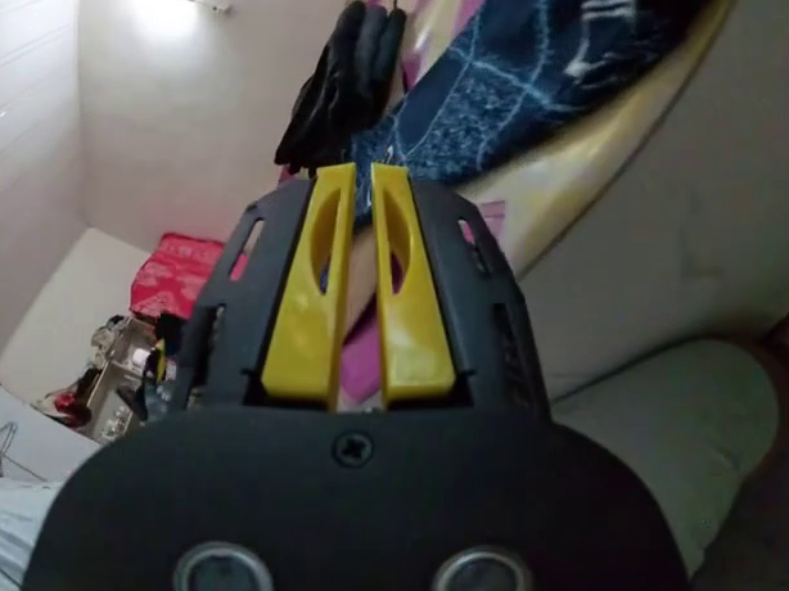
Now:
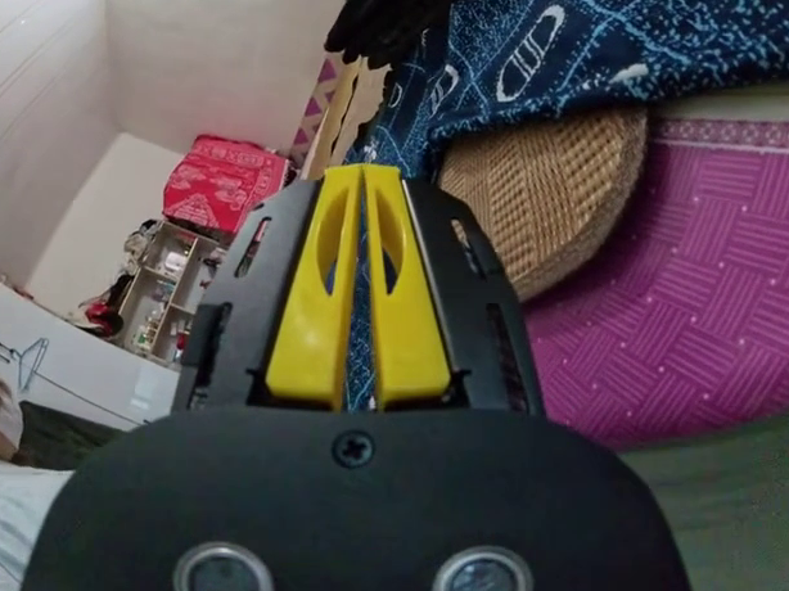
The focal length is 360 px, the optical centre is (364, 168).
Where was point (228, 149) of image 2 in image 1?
[193, 248]
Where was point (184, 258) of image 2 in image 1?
[150, 353]
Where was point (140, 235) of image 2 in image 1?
[108, 330]
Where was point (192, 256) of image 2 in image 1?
[158, 351]
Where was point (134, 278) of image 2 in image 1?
[101, 372]
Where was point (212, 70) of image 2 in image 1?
[179, 172]
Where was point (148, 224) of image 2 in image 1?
[115, 319]
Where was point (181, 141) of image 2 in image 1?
[148, 239]
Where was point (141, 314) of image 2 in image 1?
[109, 408]
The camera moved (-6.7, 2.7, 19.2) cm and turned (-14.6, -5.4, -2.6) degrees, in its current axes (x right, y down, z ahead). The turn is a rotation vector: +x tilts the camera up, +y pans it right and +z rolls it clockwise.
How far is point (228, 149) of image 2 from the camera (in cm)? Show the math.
Match in image 1: (193, 248)
Lens distortion: too large to triangulate
Depth by eye ≈ 342.4 cm
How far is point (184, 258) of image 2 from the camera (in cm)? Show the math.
Match in image 1: (150, 353)
Lens distortion: too large to triangulate
Depth by eye ≈ 306.8 cm
